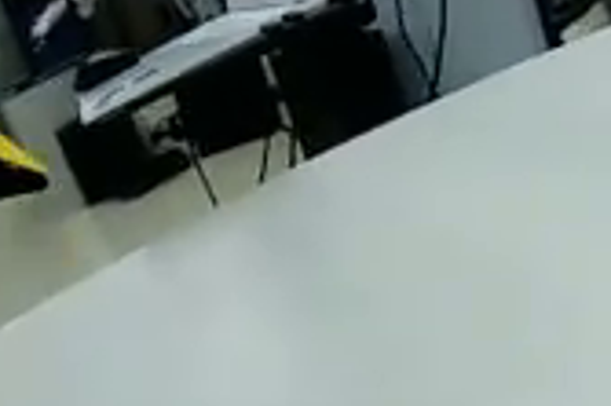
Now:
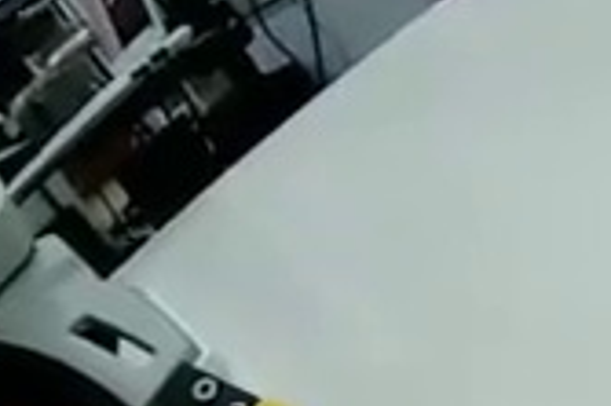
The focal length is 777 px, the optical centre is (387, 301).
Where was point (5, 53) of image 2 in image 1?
out of view
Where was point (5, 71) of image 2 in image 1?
out of view
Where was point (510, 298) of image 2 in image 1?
out of view
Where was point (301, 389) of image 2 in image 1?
out of view
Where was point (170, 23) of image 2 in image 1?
out of view
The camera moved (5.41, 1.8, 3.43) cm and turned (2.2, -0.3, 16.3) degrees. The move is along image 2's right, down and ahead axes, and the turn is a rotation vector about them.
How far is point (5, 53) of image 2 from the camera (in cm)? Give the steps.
Match in image 1: out of view, so can't triangulate
Depth ≈ 398.7 cm
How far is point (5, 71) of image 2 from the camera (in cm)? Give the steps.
Match in image 1: out of view, so can't triangulate
Depth ≈ 384.9 cm
